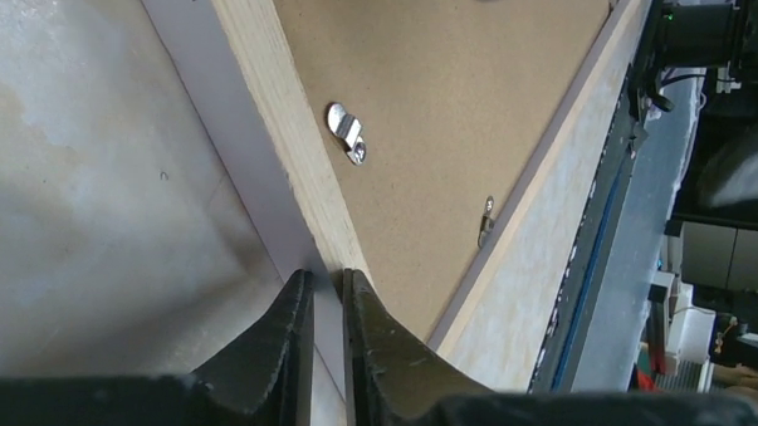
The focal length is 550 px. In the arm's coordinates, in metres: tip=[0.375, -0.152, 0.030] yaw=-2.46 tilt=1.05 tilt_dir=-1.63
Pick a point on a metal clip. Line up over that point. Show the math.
Metal clip: pixel (343, 125)
Where the gripper would land: (328, 284)
Gap right in the image ≈ 0.020 m
Gap up in the image ≈ 0.042 m
Image right, in the arm's axes = (cos(yaw), sin(yaw)) = (cos(-2.46), sin(-2.46)) = (-0.777, -0.630)
Image up, in the arm's axes = (-sin(yaw), cos(yaw)) = (0.630, -0.777)
Move = gap right × image right + gap up × image up = 0.020 × (-0.777, -0.630) + 0.042 × (0.630, -0.777) = (0.011, -0.045) m
New position = tip + move = (0.375, -0.152) + (0.011, -0.045) = (0.386, -0.197) m
Distance to move = √(0.011² + (-0.045)²) = 0.046 m
Lined up to begin with (within 0.02 m)? 0.046 ≥ 0.02, so no
